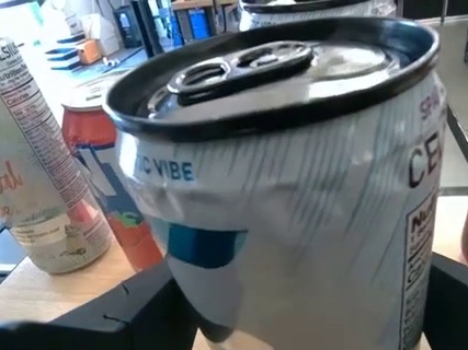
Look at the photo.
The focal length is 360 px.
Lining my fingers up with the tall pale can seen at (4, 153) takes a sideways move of 16 cm to the left.
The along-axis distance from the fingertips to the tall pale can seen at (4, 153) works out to 9 cm.
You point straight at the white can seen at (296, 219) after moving 1 cm to the left and 3 cm up.
